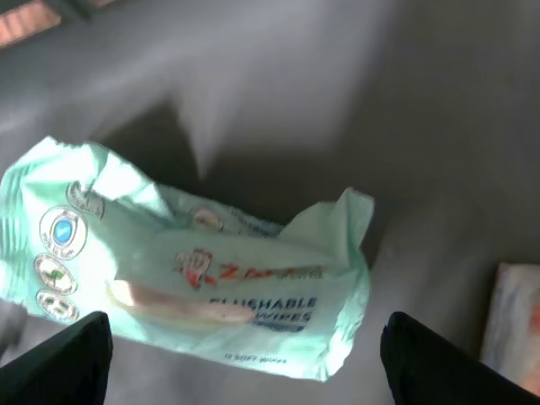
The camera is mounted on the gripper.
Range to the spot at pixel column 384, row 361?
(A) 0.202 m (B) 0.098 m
(B)
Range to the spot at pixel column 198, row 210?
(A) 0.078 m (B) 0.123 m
(B)
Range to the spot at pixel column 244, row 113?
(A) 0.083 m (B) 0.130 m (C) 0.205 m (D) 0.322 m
(B)
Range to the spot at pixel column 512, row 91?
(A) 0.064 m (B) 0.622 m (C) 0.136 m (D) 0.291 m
(C)
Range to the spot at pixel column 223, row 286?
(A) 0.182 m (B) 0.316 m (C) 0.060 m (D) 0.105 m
(D)
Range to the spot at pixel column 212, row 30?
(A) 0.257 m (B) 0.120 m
(B)
